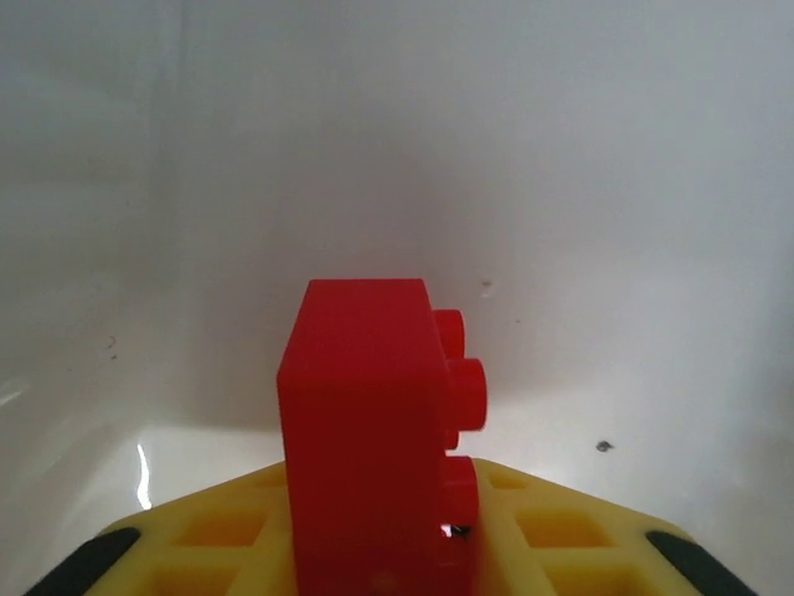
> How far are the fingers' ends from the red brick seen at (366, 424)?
4.3 centimetres.
